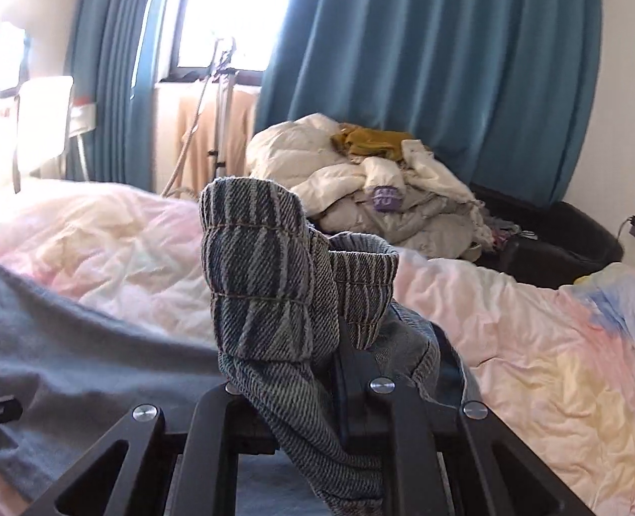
Question: Please tell me the depth of the point at column 480, row 125 as seen from the camera. [inches] Digits only.
Answer: 48.2

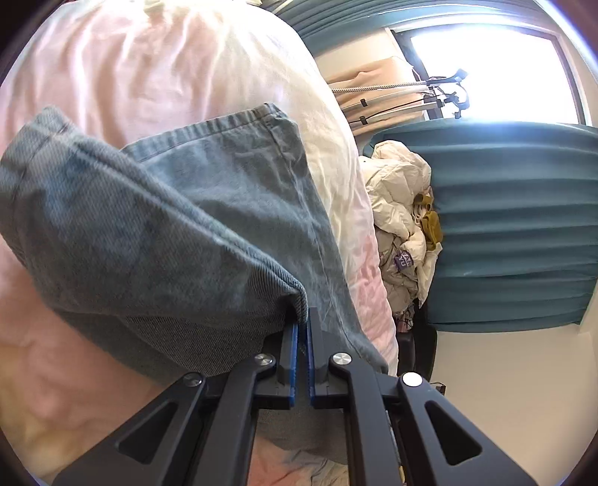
Question: Please tell me the depth of the point at column 352, row 384 as seen from the camera. [inches] Digits only.
Answer: 2.5

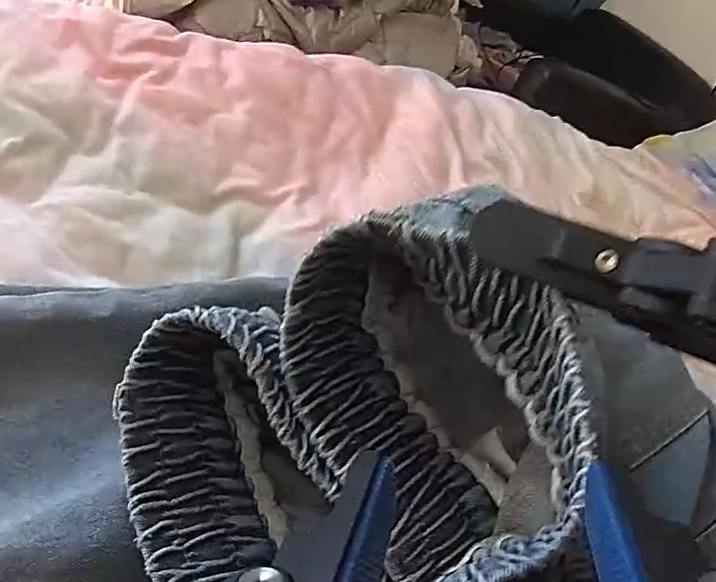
Question: Please tell me the depth of the point at column 229, row 95 as seen from the camera. [inches] Digits only.
Answer: 16.7

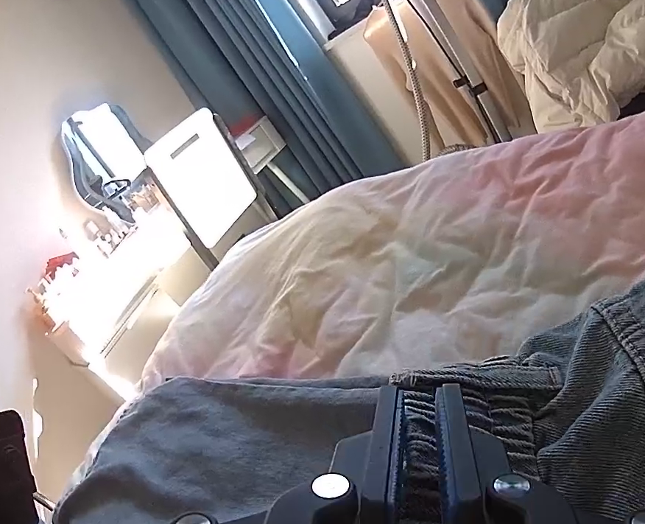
Question: Please tell me the depth of the point at column 470, row 139 as seen from the camera. [inches] Digits only.
Answer: 56.2

